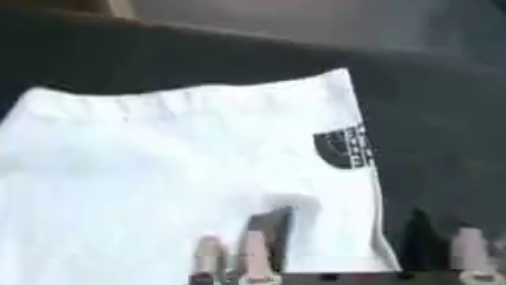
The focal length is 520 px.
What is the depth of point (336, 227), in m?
0.20
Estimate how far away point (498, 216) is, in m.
0.21
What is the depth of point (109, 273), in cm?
18.7
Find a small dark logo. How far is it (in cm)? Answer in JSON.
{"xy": [342, 148], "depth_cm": 23.6}
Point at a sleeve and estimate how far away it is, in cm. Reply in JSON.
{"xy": [169, 181], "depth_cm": 21.9}
